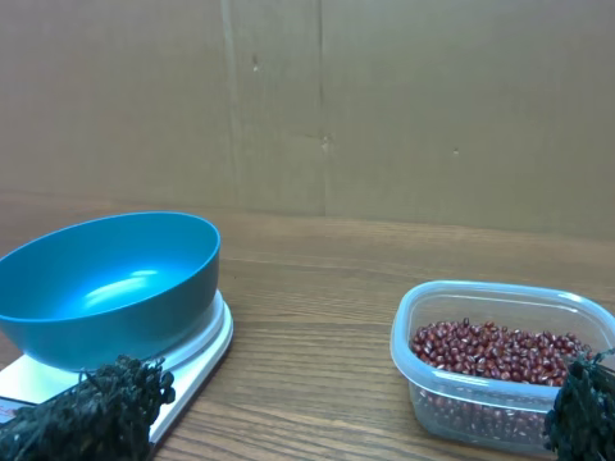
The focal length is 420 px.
Q1. Pulling the white scale near <28, 382> to centre it in the picture: is the leading edge its right or left side?
A1. right

Q2. Which vertical line of a 3x3 composition grid lies closer to the white scale near <28, 382>: right or left?
A2. left

